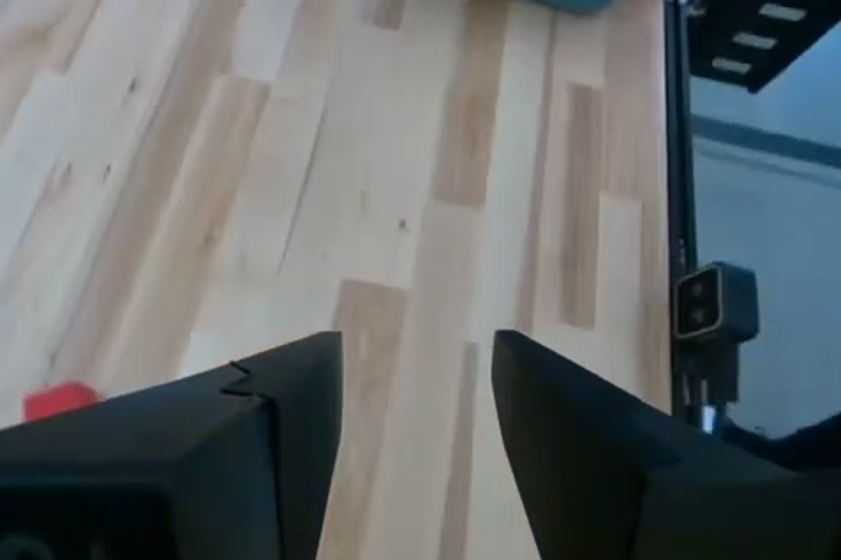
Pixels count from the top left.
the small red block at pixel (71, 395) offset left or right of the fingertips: left 181 mm
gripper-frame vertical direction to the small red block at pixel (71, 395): down
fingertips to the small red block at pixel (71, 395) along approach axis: 184 mm
